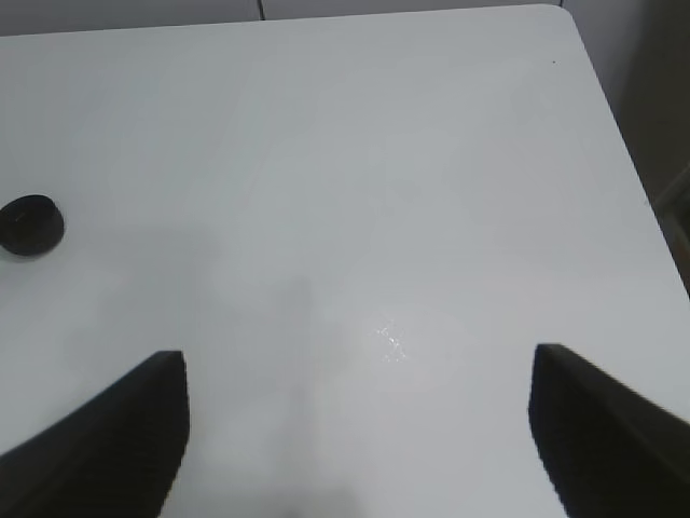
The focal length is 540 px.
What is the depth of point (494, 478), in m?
0.330
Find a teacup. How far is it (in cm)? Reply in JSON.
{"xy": [31, 226], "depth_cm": 42.2}
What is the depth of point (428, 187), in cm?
46.1
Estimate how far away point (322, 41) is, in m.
0.577
